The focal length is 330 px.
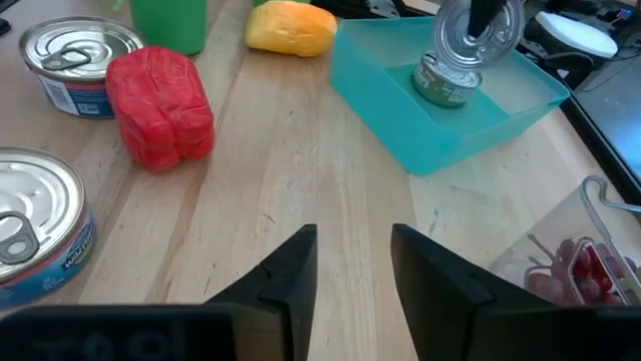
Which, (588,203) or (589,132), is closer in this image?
(588,203)

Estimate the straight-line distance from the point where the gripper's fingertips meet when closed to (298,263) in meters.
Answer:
0.037

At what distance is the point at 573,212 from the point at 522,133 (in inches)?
10.35

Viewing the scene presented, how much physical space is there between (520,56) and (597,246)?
11.71 inches

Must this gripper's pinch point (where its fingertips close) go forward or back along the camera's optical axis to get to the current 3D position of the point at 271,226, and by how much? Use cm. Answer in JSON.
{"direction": "forward", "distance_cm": 14.5}

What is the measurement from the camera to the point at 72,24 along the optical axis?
26.8cm

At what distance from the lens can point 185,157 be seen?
9.97 inches

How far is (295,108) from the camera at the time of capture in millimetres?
345

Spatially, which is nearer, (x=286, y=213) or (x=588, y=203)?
(x=588, y=203)

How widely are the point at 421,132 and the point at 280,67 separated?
7.34 inches

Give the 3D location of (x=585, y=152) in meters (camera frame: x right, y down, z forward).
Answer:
(0.371, -0.042, 0.453)

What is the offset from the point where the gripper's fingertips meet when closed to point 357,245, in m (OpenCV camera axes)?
(0.018, 0.032, 0.154)

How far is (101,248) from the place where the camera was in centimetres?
21.0

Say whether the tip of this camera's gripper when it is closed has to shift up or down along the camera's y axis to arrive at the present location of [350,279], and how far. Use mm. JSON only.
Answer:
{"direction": "down", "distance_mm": 54}

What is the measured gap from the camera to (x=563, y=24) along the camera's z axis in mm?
1708

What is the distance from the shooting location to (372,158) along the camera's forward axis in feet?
1.081

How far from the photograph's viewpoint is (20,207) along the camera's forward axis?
0.175 meters

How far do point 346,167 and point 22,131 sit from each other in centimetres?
26.2

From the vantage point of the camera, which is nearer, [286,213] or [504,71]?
[286,213]

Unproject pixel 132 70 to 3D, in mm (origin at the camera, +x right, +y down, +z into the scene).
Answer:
(-132, -78, 223)

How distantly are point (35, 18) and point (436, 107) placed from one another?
1.462 ft

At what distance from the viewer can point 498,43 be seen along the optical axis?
337 millimetres

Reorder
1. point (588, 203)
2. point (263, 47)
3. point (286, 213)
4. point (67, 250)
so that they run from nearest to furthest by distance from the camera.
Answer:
point (67, 250), point (588, 203), point (286, 213), point (263, 47)

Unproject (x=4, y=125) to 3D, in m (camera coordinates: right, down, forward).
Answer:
(-0.241, -0.043, 0.244)

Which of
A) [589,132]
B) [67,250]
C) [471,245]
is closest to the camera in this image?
[67,250]

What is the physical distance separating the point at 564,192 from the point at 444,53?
21.9cm

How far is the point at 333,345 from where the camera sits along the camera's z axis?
213 mm
